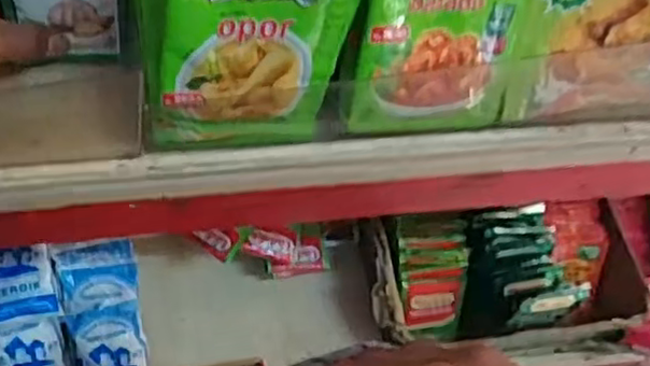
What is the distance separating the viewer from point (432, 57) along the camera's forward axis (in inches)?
15.93

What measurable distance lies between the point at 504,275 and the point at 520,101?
1.295ft

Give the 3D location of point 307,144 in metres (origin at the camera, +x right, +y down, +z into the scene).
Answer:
(-0.012, -0.020, 0.404)

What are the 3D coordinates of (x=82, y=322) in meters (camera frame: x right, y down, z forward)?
(-0.239, 0.137, 0.680)

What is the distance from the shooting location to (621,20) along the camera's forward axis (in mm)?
446

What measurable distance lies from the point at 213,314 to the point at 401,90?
18.75 inches

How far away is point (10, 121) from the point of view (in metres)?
0.379

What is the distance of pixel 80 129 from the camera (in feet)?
1.300

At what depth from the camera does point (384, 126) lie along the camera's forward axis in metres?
0.418

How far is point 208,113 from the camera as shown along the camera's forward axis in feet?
1.212

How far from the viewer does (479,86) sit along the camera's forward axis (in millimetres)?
425

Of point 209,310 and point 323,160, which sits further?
point 209,310

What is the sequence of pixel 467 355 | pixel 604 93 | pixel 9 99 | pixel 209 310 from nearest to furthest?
pixel 467 355 < pixel 9 99 < pixel 604 93 < pixel 209 310

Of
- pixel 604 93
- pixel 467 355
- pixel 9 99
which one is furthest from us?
pixel 604 93

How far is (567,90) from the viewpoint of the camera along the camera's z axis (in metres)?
0.445

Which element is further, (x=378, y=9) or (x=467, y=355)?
(x=378, y=9)

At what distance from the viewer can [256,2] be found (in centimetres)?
33.5

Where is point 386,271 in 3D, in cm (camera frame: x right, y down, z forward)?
(5.9, 9.3, 77.6)

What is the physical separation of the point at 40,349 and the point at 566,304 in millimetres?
518

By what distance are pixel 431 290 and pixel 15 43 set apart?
1.797ft

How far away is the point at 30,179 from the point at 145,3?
0.108 metres

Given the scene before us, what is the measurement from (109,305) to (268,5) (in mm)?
452
